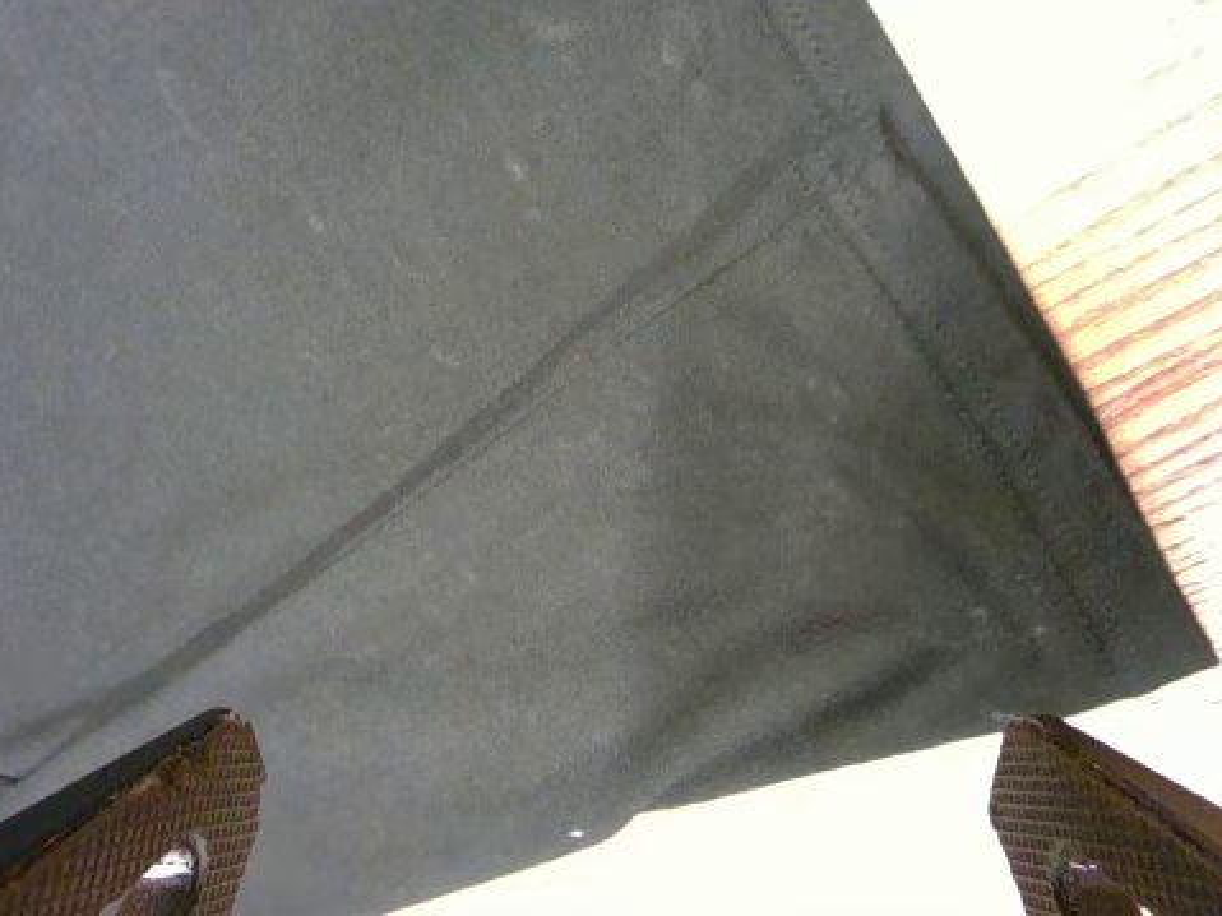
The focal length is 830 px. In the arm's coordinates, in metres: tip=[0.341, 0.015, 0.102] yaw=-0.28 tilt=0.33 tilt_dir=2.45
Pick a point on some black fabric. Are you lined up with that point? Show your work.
Black fabric: at (455, 404)
Where the gripper would land: (768, 470)
Offset right in the image ≈ -0.083 m
Offset up in the image ≈ 0.009 m
Image right, in the arm's axes = (cos(yaw), sin(yaw)) = (cos(-0.28), sin(-0.28)) = (0.961, -0.276)
Image up, in the arm's axes = (-sin(yaw), cos(yaw)) = (0.276, 0.961)
Move = offset right * image right + offset up * image up = -0.083 * (0.961, -0.276) + 0.009 * (0.276, 0.961) = (-0.077, 0.032) m
Goal = tip + move = (0.341, 0.015) + (-0.077, 0.032) = (0.264, 0.047) m
Length of the move = sqrt((-0.077)^2 + 0.032^2) = 0.083 m
Lined up (within 0.02 m)? 0.083 >= 0.02, so no
